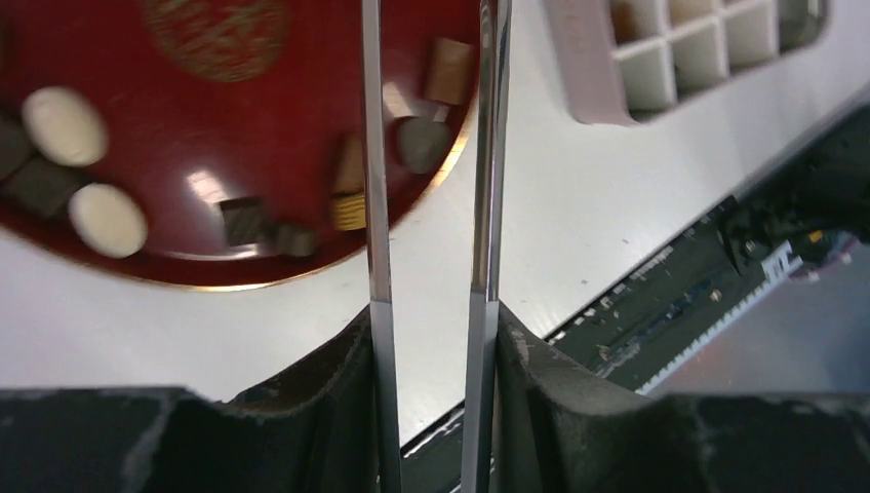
Along the approach axis, how far is the dark brown chocolate at x=16, y=148 ahead of the jaws? Reply in plain English.

Ignoring sideways offset, the dark brown chocolate at x=16, y=148 is ahead of the fingertips along the gripper's pointing direction by 9.2 cm.

Quick check: fingertips to the gold emblem, along the approach axis, how far? Reply in plain English.

The approach depth from the fingertips to the gold emblem is about 16.1 cm.

teleop check: sideways distance from claw to the dark brown chocolate at x=16, y=148? Reply in plain English.

The side offset from the fingertips to the dark brown chocolate at x=16, y=148 works out to 20.1 cm to the left.

How far apart sideways are the gripper tips and the gold emblem, and in what direction? Reply in plain English.

The sideways correction needed to align the end effector with the gold emblem is 11.8 cm to the left.

